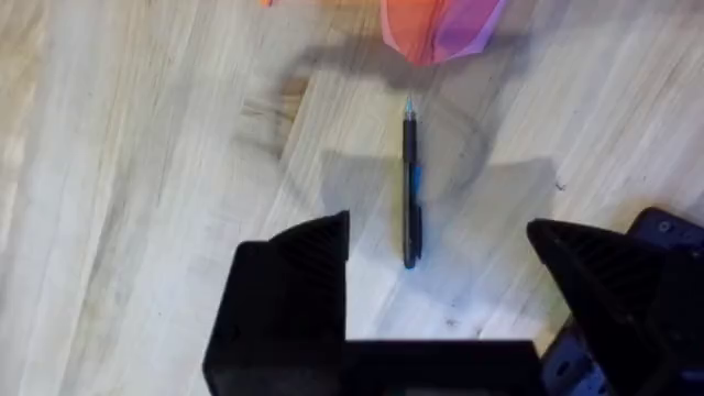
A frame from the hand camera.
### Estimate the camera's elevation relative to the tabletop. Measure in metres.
Approx. 0.335 m

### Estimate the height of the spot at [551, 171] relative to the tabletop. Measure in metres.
Approx. 0.000 m

